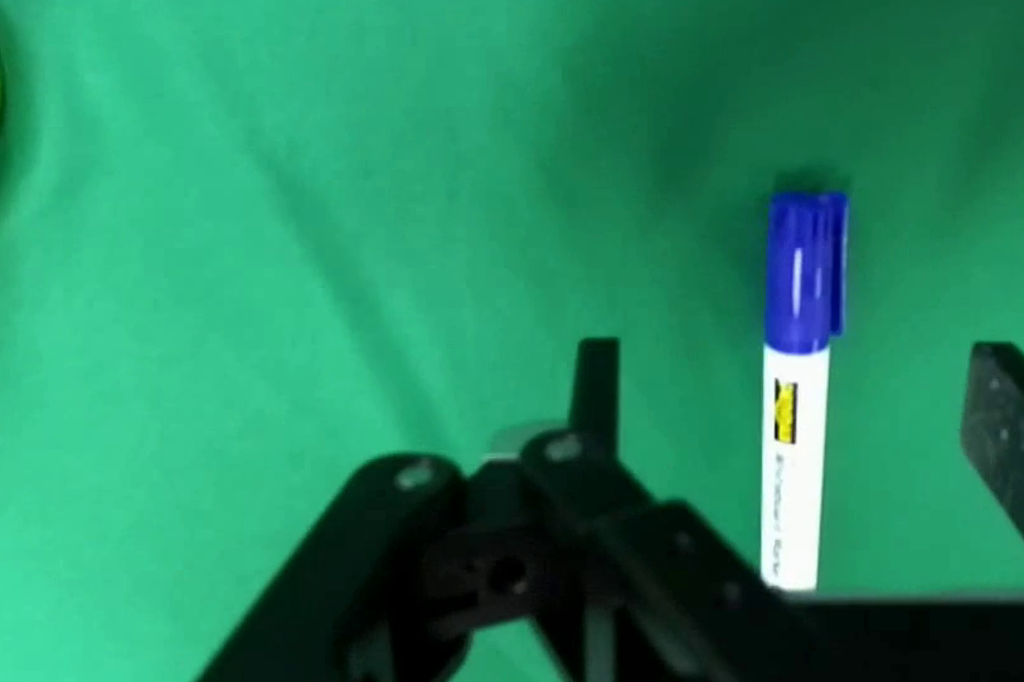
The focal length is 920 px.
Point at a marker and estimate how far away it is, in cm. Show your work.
Pixel: (796, 468)
Endpoints: (762, 389), (827, 392)
Span in the image = sqrt((827 - 762)^2 + (392 - 389)^2) = 65 px
Actual span ≈ 1.6 cm
Distance from the camera = focal length * actual span / span in the image = 920 * 1.6 / 65 = 22.6 cm
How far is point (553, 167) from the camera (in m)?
0.214
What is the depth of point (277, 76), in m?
0.200
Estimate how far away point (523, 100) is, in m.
0.206
